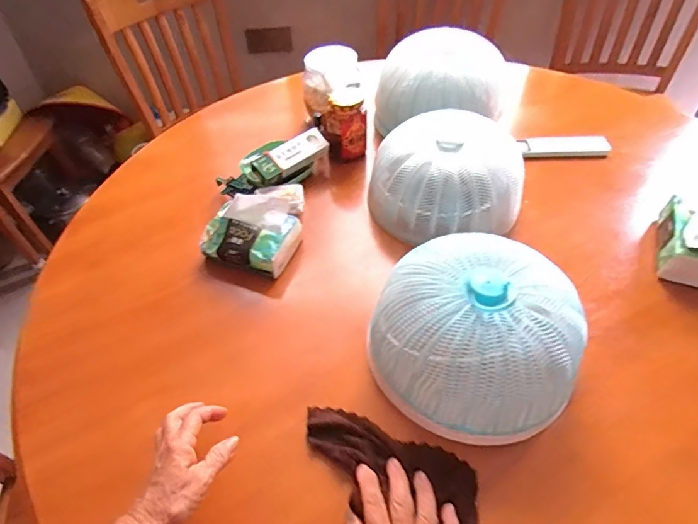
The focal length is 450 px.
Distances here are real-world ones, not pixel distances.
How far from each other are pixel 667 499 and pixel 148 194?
855 mm

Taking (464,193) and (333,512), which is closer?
(333,512)

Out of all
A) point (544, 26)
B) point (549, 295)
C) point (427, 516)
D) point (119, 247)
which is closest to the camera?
point (427, 516)

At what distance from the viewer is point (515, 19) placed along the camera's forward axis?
5.926 feet

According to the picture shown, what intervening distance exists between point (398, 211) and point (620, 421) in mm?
381

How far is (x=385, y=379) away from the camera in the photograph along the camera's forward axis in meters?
0.55

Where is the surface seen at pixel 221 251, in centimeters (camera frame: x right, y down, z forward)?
(-19.2, -1.6, 66.5)

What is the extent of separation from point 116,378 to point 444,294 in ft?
1.42

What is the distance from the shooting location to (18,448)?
1.721ft

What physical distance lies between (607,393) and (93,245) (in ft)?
2.60

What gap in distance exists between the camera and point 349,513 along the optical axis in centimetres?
46.2

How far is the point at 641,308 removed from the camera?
0.64 meters

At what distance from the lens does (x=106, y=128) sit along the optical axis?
183.2 cm

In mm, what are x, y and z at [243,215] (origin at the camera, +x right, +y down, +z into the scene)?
(-162, -72, 680)

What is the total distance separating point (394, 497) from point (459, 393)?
12.2cm

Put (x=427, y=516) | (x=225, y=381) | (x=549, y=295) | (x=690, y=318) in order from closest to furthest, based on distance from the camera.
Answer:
(x=427, y=516) → (x=549, y=295) → (x=225, y=381) → (x=690, y=318)

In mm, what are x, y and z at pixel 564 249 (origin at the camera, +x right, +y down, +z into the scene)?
(315, -19, 706)

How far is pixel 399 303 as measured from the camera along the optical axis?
518 millimetres

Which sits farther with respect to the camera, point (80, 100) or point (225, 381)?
point (80, 100)

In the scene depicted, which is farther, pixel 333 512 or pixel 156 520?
pixel 333 512

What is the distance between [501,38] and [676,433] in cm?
171.7

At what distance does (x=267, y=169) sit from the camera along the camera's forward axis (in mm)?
774

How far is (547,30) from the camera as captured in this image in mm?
1795
